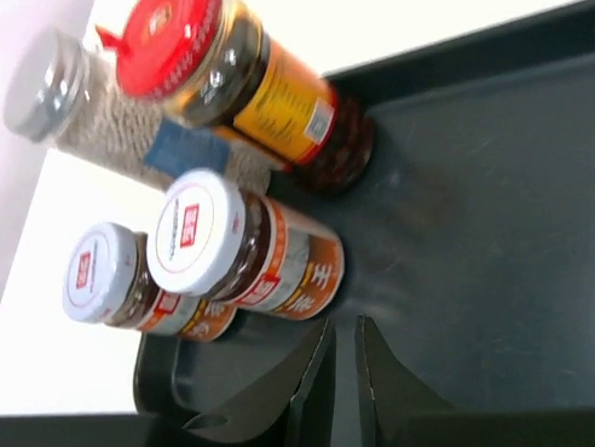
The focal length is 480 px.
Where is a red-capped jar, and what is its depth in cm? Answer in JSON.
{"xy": [196, 52], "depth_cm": 19.4}
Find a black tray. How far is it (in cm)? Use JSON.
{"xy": [519, 227], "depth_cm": 23.4}
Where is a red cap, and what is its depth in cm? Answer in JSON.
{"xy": [169, 33], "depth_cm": 19.7}
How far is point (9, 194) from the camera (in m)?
0.630
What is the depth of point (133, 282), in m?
0.266
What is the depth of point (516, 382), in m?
0.217
